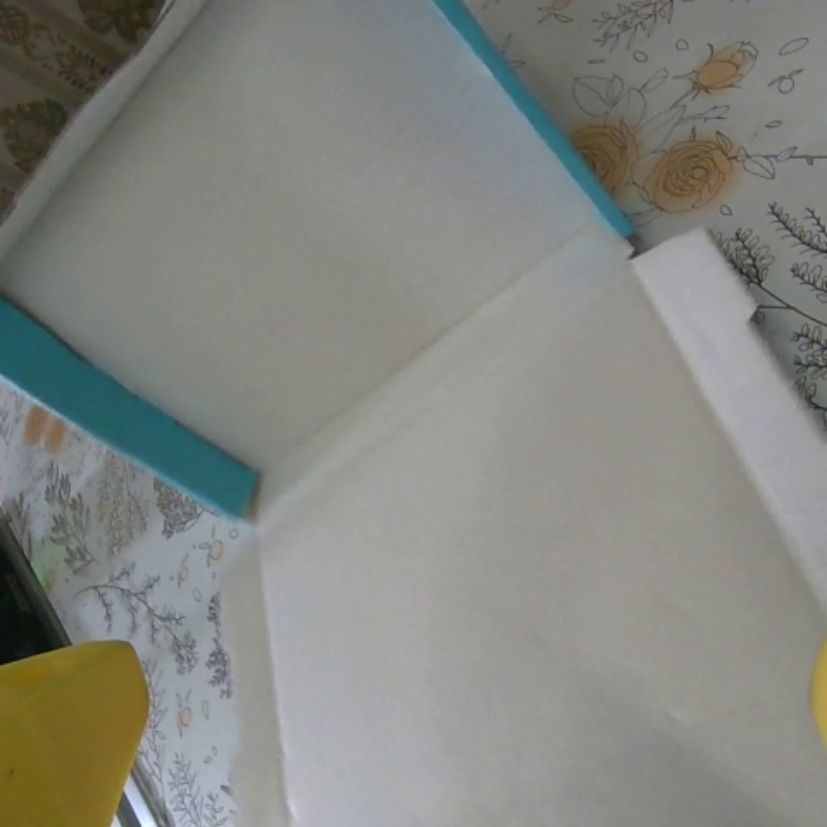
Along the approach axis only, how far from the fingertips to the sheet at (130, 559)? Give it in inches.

Around 8.7 inches

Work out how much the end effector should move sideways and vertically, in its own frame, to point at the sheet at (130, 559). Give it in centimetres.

18.0 centimetres left, then 14.8 centimetres down

